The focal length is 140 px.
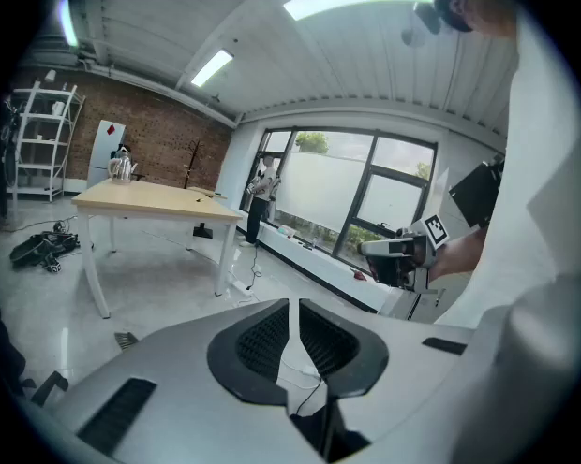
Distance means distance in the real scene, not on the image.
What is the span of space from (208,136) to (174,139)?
2.841ft

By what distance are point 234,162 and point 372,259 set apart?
3858 mm

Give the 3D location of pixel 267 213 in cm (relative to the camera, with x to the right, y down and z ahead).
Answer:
(-39.8, -31.8, 241.5)

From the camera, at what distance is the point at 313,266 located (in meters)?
2.026

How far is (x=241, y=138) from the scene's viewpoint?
3173 mm

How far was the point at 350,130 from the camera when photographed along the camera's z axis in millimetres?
1978

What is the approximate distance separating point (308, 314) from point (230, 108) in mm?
4533

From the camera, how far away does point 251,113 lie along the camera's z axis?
9.499 feet

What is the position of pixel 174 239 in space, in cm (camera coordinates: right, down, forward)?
(-159.0, 10.7, 161.8)

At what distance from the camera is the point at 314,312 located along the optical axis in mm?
87

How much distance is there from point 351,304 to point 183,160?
447.5cm

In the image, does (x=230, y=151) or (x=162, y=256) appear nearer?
(x=162, y=256)

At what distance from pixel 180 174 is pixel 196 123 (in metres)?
1.316

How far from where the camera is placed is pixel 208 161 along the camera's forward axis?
10.568 feet

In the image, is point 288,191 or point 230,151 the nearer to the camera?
point 288,191

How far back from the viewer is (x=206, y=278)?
48.83 inches

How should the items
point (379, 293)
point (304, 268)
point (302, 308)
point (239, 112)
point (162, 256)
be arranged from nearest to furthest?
point (302, 308), point (162, 256), point (379, 293), point (304, 268), point (239, 112)

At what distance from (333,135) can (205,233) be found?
277.9 cm

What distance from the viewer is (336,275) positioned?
1.822 m

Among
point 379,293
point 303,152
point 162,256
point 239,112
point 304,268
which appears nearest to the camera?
point 162,256

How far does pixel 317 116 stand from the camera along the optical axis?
2018mm

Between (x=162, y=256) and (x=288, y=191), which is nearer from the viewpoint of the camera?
(x=162, y=256)

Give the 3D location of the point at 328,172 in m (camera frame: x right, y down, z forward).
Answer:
(0.634, -0.996, 2.218)
